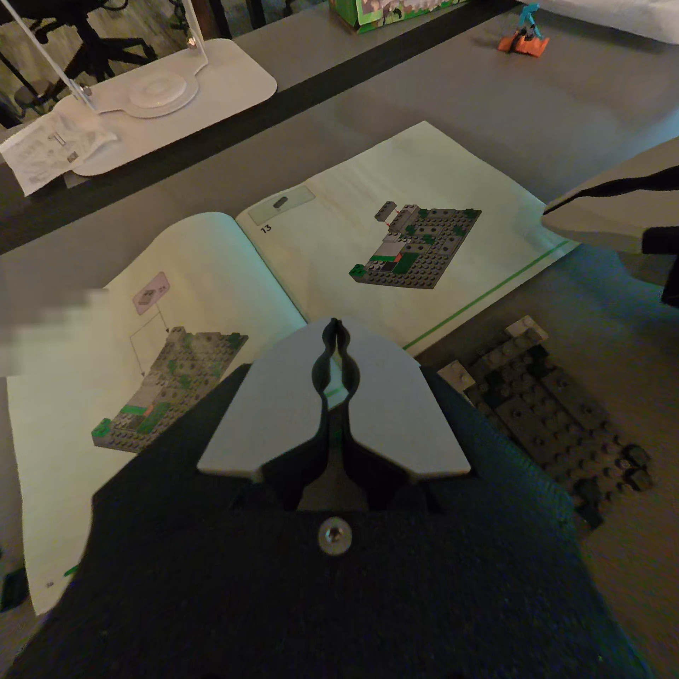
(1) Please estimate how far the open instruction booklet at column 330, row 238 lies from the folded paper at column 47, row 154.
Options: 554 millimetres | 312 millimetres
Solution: 312 millimetres
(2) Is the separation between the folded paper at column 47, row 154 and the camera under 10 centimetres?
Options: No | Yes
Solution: No
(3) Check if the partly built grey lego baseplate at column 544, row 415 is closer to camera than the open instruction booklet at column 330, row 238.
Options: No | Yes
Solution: Yes
